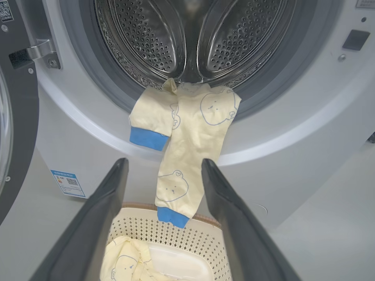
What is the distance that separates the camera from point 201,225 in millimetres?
406

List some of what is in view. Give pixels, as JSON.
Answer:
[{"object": "steel drum", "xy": [157, 39]}]

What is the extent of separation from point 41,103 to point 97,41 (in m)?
0.134

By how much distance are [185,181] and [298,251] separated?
0.394 m

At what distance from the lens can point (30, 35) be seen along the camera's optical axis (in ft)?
0.729

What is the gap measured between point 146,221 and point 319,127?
357 mm

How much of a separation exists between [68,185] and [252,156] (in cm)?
40.2

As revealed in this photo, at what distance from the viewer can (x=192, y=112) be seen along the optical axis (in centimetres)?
31.0

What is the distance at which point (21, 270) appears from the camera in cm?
39.1

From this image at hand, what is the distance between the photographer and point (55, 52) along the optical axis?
0.816ft

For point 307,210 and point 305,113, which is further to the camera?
point 307,210

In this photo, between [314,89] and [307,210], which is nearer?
[314,89]

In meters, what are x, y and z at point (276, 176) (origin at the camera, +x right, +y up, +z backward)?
(0.167, -0.069, -0.390)

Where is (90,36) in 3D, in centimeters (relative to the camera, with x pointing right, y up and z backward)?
(-13.2, 14.2, -24.5)

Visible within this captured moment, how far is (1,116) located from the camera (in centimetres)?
19.5

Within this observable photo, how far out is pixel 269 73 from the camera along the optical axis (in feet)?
0.967

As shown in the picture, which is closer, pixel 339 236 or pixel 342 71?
pixel 342 71

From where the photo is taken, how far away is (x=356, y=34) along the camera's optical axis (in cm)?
23.9
